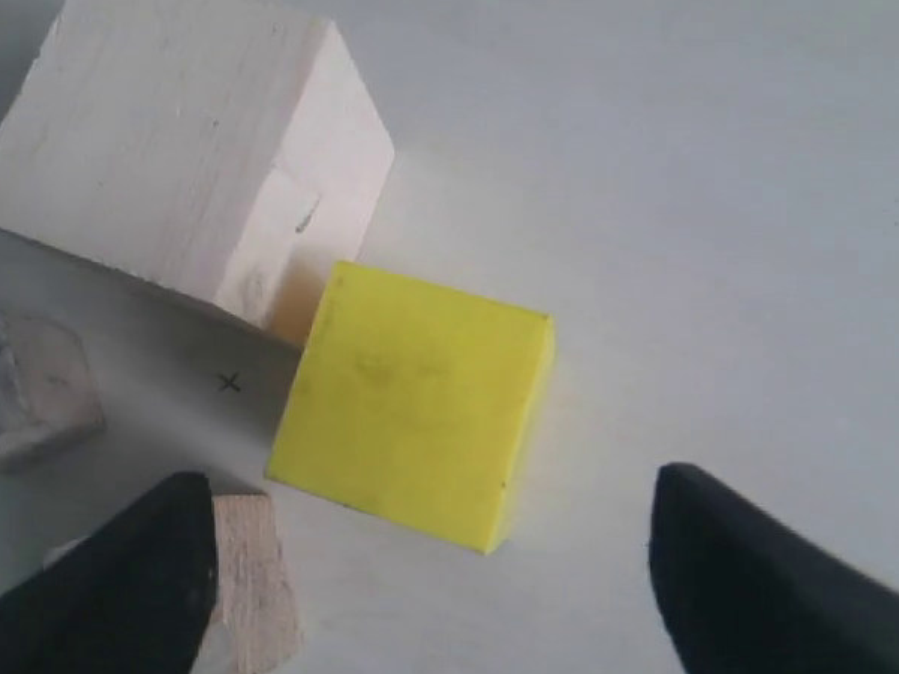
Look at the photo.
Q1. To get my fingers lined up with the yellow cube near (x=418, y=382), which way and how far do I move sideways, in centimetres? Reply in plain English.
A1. Close to 0.2cm to the left.

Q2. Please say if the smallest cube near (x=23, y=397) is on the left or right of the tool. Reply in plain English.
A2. Left, I think.

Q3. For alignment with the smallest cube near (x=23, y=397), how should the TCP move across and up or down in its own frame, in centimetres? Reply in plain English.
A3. You'd move 12.3cm to the left and 2.9cm down.

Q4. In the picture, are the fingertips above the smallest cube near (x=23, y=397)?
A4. No.

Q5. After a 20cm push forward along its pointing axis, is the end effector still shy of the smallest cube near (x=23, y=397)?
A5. no

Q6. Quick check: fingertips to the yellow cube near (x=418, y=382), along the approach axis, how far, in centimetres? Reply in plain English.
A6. 6.5cm or so.

